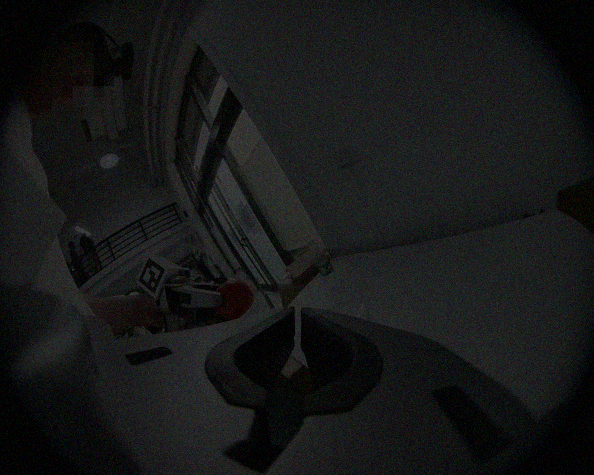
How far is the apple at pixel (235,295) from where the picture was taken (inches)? Roughly 9.5 in from the viewpoint.
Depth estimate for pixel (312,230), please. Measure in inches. It's 54.3 in away.
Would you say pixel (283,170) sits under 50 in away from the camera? yes
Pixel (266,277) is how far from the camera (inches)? 97.5 in or so.
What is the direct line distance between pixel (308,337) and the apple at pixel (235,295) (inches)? Looks like 7.6 in.
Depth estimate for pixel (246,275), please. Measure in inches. Around 119.9 in.
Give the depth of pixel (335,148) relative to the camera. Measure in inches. Its depth is about 24.6 in.
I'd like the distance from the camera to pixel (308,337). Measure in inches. It's about 3.7 in away.
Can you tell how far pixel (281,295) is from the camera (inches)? 41.0 in from the camera.
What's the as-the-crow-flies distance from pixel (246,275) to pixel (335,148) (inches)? I'd say 120.5 in.
